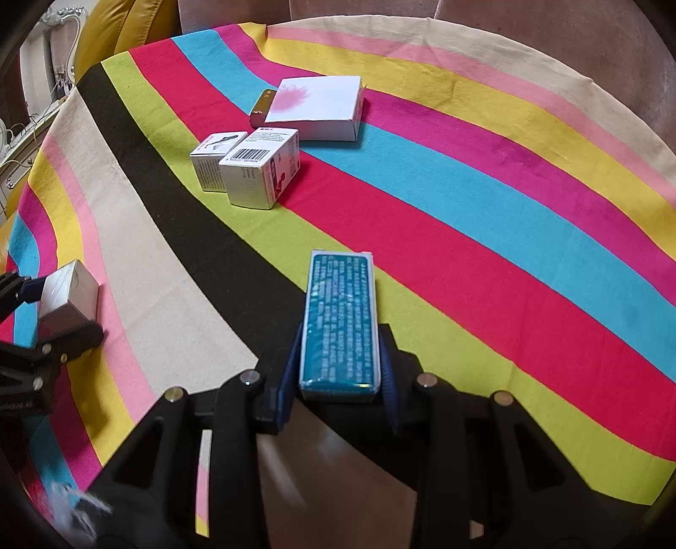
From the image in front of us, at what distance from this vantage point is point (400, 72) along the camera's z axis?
208mm

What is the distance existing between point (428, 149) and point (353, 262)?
5.51 inches

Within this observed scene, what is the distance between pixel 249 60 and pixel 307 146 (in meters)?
0.211

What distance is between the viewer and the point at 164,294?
13.7 centimetres

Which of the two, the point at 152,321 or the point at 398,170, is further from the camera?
the point at 398,170

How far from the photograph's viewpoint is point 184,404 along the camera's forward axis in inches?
2.41

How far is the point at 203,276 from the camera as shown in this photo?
0.147m

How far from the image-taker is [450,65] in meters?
0.176

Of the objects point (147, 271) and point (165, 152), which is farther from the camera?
point (165, 152)

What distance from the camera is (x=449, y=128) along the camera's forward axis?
0.197 metres

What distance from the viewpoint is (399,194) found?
18.1 centimetres

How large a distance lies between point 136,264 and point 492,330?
24.2 centimetres

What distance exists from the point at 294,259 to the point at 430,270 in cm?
8.2

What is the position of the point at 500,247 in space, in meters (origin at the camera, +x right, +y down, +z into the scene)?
(0.108, -0.016, 0.152)

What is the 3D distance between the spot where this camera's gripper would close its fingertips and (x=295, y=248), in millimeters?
66

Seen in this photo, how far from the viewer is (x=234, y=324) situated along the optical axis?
0.129 m

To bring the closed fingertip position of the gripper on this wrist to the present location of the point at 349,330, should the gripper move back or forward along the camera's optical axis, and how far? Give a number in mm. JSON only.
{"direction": "back", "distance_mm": 26}

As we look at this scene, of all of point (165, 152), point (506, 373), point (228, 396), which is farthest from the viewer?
point (165, 152)

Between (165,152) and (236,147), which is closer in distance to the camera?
(236,147)

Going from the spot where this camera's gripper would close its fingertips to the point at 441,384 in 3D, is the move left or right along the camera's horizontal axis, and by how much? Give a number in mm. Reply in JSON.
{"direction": "right", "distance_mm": 31}

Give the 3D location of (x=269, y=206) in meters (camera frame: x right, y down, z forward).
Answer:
(-0.052, -0.047, 0.181)

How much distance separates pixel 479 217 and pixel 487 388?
0.381ft

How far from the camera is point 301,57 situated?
0.259m

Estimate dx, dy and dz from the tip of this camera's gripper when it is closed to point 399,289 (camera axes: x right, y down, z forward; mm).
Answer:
(32, -26, 13)

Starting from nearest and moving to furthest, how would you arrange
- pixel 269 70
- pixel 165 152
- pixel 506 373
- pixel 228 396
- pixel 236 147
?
pixel 228 396 → pixel 506 373 → pixel 236 147 → pixel 165 152 → pixel 269 70

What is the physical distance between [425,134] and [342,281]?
0.172 metres

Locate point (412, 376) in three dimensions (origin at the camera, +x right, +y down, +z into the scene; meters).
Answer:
(0.025, 0.036, 0.082)
